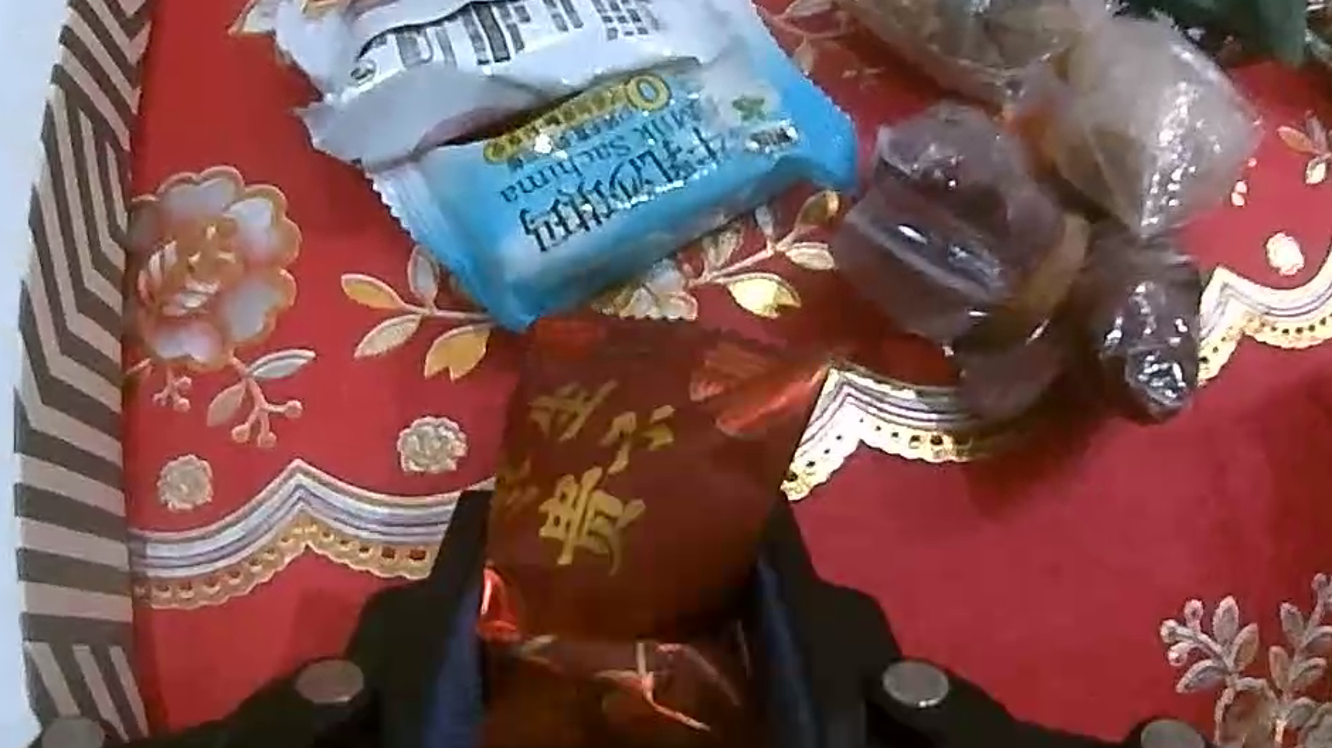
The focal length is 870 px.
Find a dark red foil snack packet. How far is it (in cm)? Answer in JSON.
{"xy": [649, 439], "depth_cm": 10.0}
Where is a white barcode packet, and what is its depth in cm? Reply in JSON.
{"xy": [500, 30], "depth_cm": 15.0}
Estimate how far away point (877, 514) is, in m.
0.15
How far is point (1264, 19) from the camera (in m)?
0.17
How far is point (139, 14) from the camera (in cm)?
17.8
